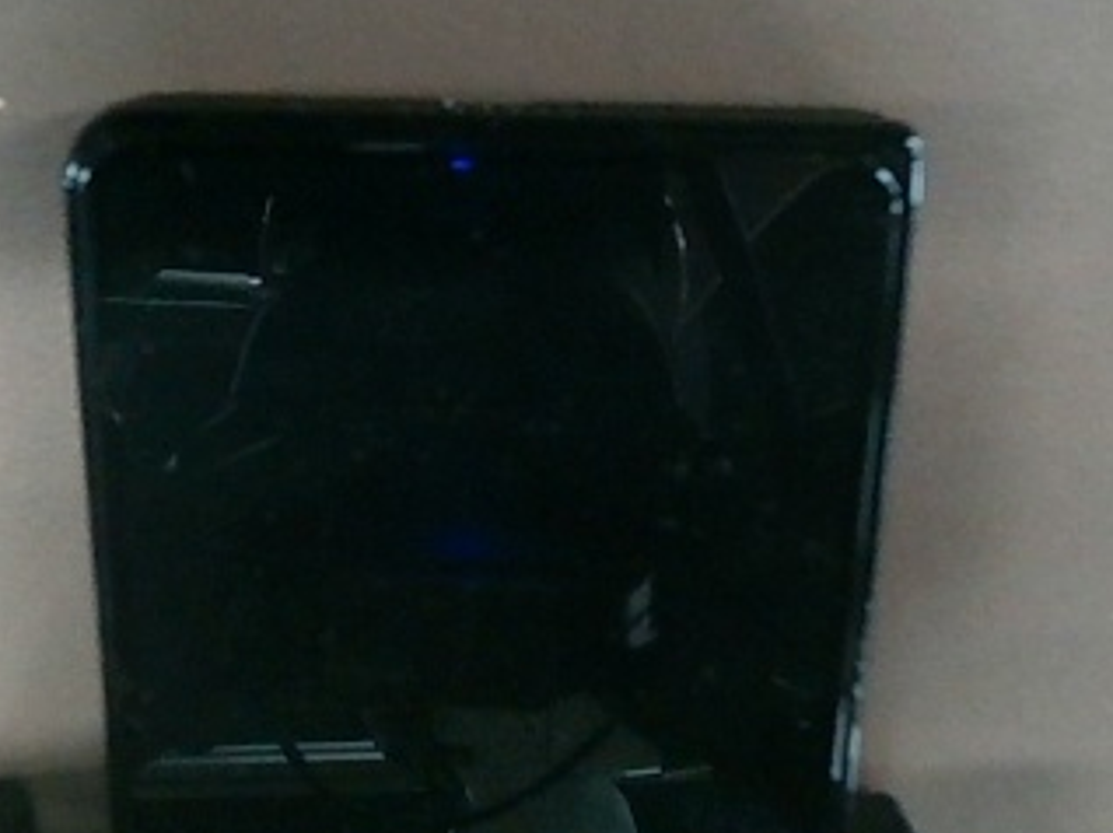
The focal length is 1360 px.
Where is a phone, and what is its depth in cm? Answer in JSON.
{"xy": [484, 404], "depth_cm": 11.6}
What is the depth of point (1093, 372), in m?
0.128
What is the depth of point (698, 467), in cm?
11.9
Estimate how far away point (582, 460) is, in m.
0.118
